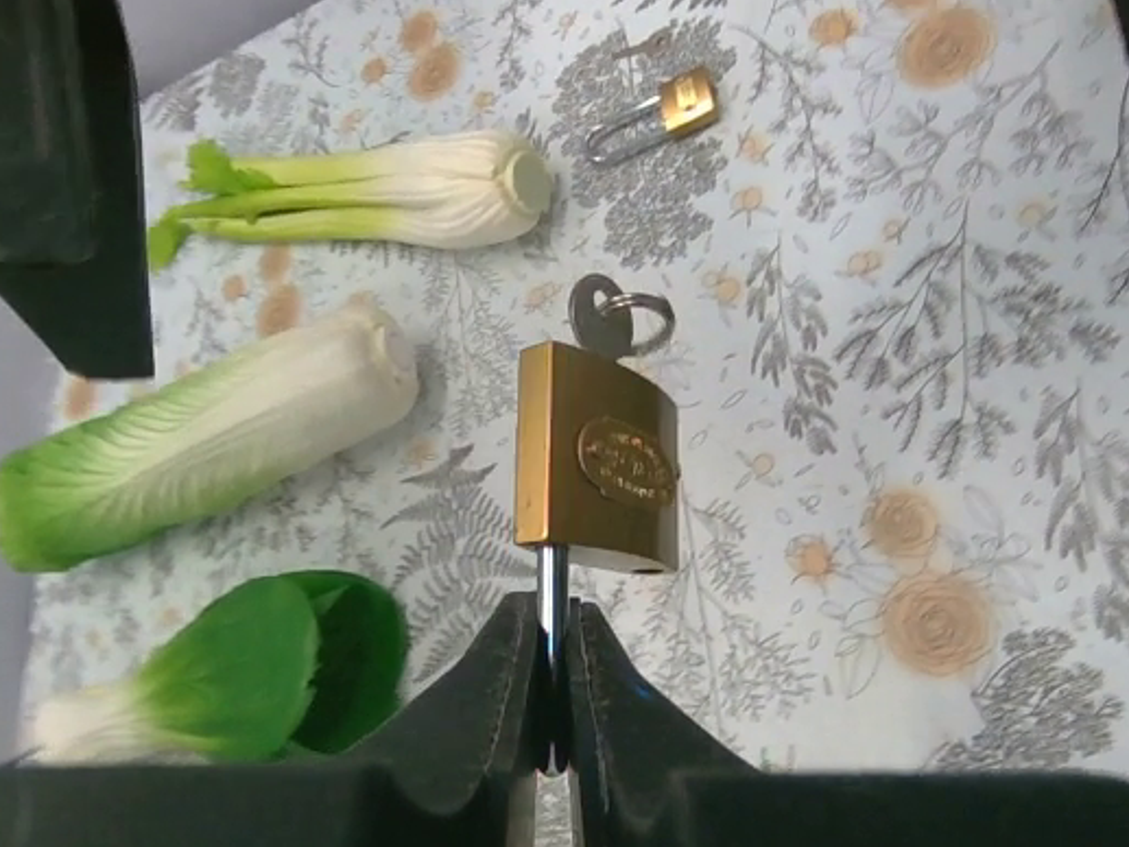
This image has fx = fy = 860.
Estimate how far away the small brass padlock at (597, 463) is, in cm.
13.4
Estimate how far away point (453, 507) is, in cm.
45.3
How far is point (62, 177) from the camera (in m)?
0.108
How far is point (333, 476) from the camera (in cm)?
49.9
